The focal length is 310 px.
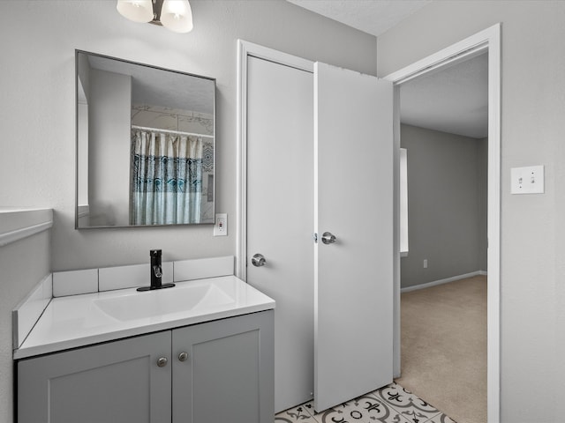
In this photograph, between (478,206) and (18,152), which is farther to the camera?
(478,206)

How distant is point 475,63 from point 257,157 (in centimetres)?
217

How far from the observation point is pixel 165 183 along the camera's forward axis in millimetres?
1497

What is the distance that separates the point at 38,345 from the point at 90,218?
0.63 metres

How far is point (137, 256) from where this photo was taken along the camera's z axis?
1460 mm

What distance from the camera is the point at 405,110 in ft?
12.5

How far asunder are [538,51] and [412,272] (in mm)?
3482

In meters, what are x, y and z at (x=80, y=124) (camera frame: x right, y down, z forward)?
(-0.85, -0.37, 1.32)

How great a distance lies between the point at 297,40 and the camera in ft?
6.17

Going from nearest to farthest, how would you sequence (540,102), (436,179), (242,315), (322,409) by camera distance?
(242,315) → (540,102) → (322,409) → (436,179)

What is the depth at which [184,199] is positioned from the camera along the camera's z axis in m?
1.54

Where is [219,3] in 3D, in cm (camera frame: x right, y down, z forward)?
(-33, -109, 164)

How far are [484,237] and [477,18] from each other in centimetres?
463

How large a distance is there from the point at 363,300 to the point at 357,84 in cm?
130

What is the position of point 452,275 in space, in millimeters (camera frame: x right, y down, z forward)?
(2671, 1006, 4906)

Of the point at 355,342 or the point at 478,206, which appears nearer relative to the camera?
the point at 355,342

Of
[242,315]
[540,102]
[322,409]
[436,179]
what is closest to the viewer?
[242,315]

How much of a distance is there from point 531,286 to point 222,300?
4.57 feet

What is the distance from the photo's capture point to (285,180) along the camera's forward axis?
5.88 ft

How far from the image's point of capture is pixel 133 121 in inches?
55.9

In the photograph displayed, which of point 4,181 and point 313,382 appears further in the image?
point 313,382

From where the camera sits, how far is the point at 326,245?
1.74 m

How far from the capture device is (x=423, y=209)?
4547 millimetres
